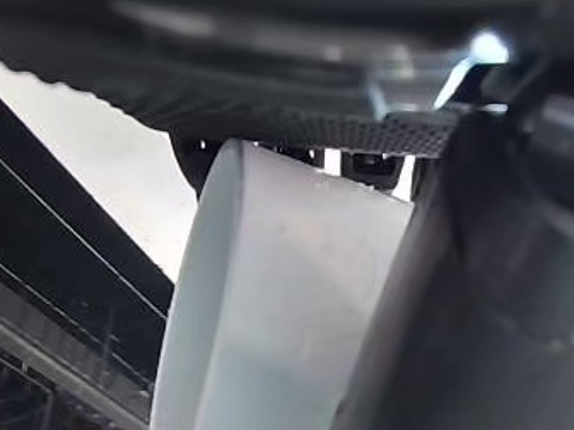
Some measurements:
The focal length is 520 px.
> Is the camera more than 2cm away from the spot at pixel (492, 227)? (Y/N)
Y.
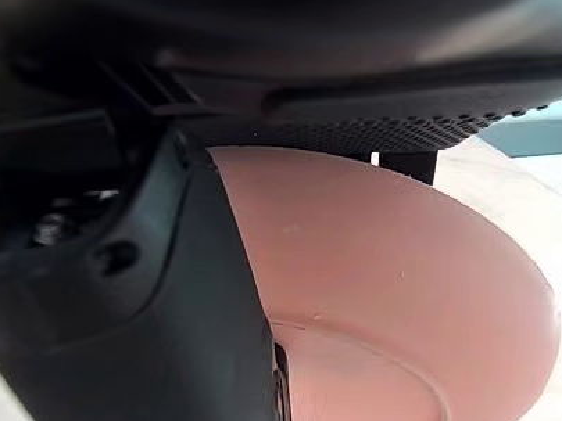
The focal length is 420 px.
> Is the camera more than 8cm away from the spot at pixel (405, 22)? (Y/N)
N.
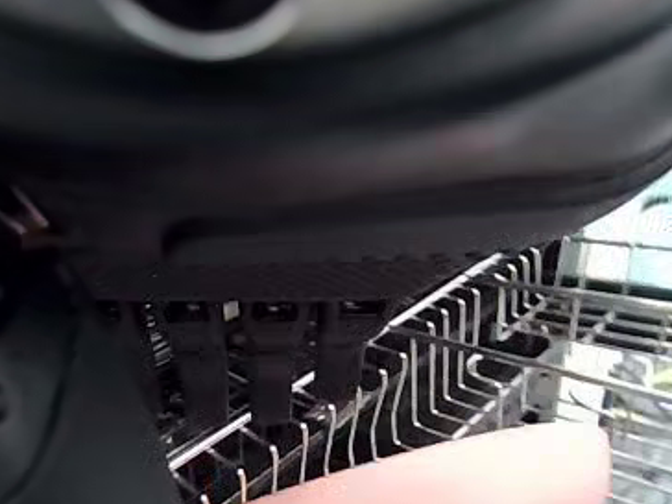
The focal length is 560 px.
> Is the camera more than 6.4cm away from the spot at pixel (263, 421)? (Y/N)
Y.
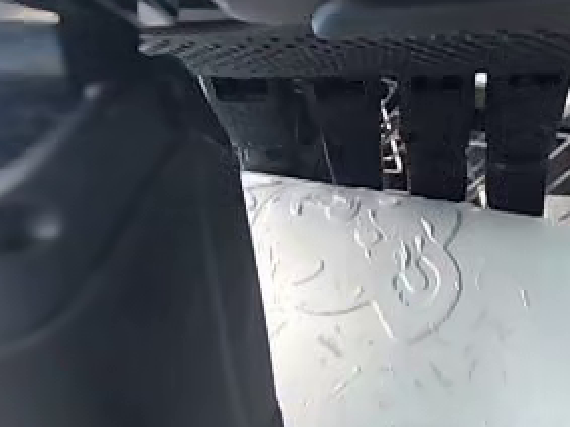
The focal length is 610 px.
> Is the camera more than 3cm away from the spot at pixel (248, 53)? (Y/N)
Y.
